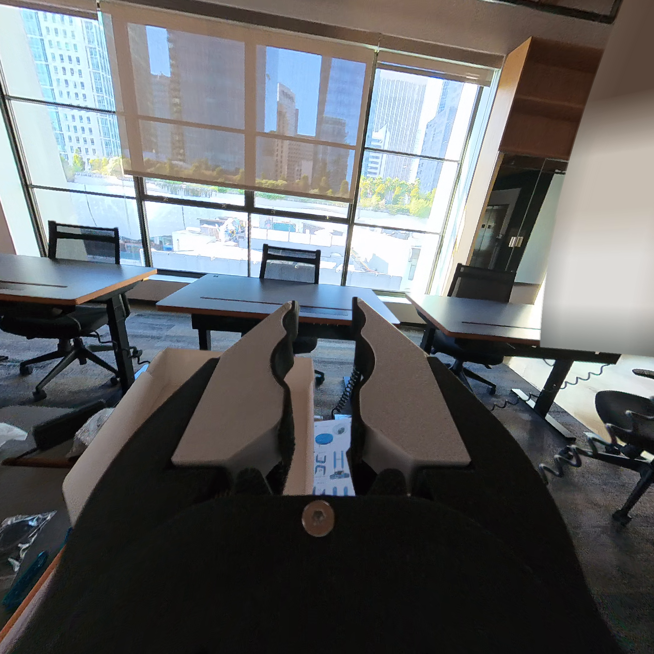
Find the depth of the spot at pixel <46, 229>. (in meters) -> 3.217m
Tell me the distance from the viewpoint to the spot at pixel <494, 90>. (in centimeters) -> 268.9cm
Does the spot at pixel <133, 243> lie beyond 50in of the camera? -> Yes
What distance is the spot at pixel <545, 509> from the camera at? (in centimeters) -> 5.4cm
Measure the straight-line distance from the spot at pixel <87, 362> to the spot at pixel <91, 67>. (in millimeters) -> 2921mm
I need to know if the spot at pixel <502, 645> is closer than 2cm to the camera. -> No
